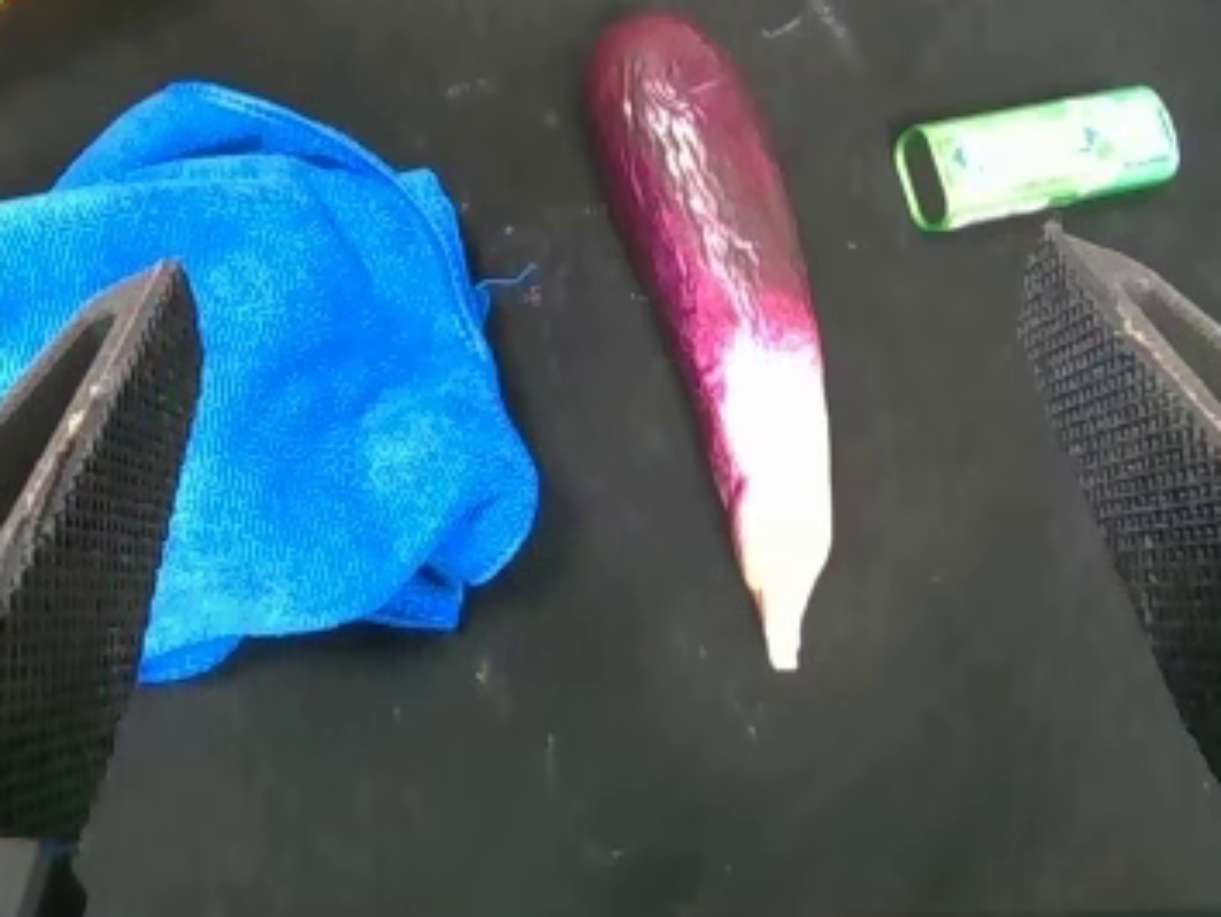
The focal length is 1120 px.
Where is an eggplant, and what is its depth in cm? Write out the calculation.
Location: (684, 153)
Endpoints: (635, 20), (825, 560)
Span in pixels = √((825 − 635)² + (560 − 20)²) = 572 px
Real span ≈ 14.8 cm
Distance = focal length × real span / span in pixels = 1120 × 14.8 / 572 = 29.0 cm
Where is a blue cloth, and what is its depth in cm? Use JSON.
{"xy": [353, 505], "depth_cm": 23.4}
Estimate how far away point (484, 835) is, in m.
0.264
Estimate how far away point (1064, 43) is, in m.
0.358
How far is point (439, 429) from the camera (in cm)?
24.4
